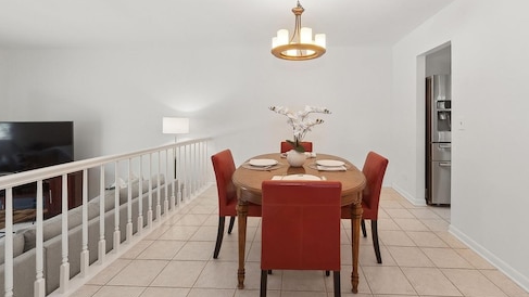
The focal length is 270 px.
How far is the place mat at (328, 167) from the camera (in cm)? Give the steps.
Edges: (316, 168), (346, 167)
True span ≈ 26.7 cm
Span in the image = √((346 - 316)² + (168 - 167)²) = 30 px
Distance from the camera = focal length · true span / span in the image = 270 · 26.7 / 30 = 240.3 cm
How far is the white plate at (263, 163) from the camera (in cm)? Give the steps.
Edges: (248, 163), (277, 163)
True span ≈ 27.5 cm
Span in the image = 277 - 248 = 29 px
Distance from the camera = focal length · true span / span in the image = 270 · 27.5 / 29 = 256.0 cm
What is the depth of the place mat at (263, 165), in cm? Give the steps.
Edges: (241, 165), (279, 163)
True span ≈ 34.0 cm
Span in the image = √((279 - 241)² + (165 - 163)²) = 38 px
Distance from the camera = focal length · true span / span in the image = 270 · 34.0 / 38 = 241.6 cm
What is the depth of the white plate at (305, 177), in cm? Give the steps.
Edges: (282, 177), (323, 178)
True span ≈ 29.7 cm
Span in the image = √((323 - 282)² + (178 - 177)²) = 41 px
Distance from the camera = focal length · true span / span in the image = 270 · 29.7 / 41 = 195.6 cm
